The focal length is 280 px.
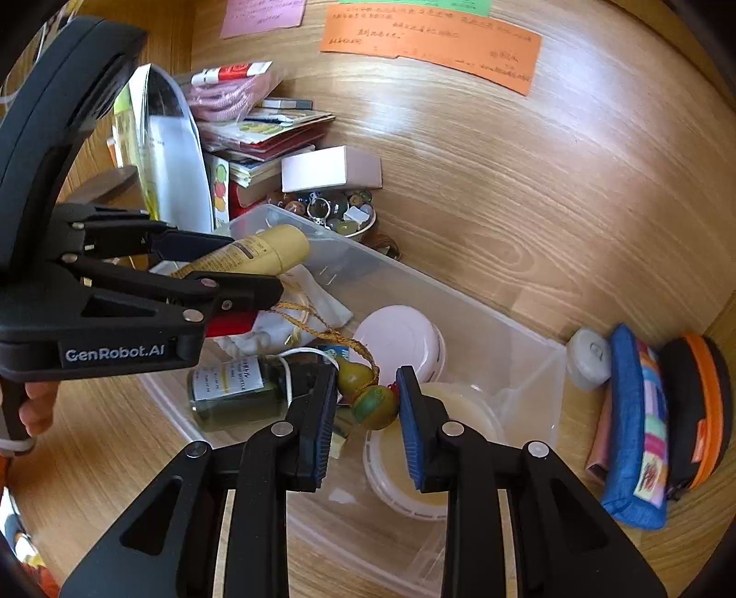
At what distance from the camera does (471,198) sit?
242 mm

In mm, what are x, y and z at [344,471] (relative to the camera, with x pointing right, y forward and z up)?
(-12, 158, -105)

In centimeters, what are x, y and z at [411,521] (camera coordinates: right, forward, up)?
(3.1, 13.8, -13.4)

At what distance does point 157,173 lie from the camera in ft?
0.848

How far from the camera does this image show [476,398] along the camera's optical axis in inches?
5.11

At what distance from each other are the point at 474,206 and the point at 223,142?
23.8cm

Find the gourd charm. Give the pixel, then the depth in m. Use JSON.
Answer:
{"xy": [368, 395], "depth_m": 0.104}

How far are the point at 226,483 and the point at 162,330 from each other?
0.050 m

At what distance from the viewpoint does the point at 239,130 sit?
193 mm

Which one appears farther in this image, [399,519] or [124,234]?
[399,519]

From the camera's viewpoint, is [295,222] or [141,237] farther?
[295,222]

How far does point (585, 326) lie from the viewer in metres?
0.241

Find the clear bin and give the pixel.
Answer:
(505, 349)

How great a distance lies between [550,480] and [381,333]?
0.440 feet

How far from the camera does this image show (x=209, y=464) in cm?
6.0

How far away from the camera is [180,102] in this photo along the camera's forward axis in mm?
156

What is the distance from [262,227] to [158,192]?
0.662 ft

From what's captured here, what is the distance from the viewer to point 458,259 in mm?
285

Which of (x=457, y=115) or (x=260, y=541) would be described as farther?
(x=457, y=115)
